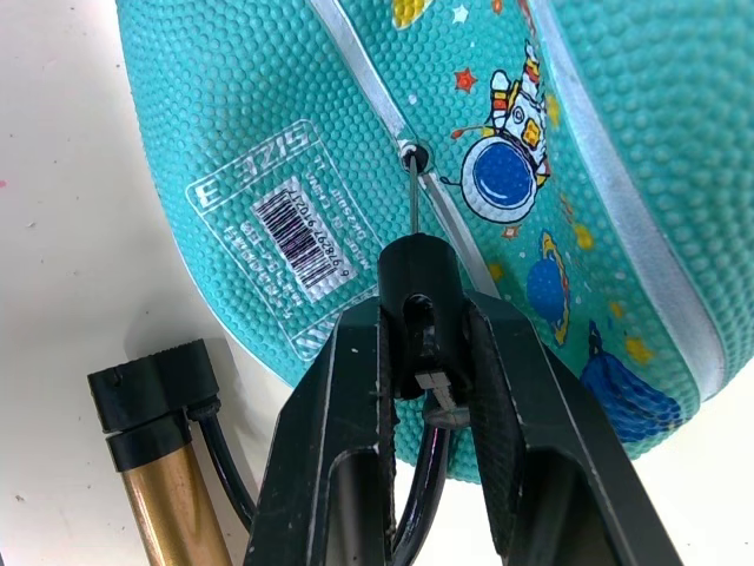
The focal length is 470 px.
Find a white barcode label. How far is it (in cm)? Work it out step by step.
Pixel: (302, 238)
Endpoints: (272, 191), (334, 289)
Span in the image = sqrt((334 - 272)**2 + (289 - 191)**2) = 116 px
True span ~ 3.0 cm
Depth = focal length * true span / span in the image = 470 * 3.0 / 116 = 12.2 cm
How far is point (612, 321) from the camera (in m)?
0.082
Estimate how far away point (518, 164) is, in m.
0.113
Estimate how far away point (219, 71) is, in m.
0.109
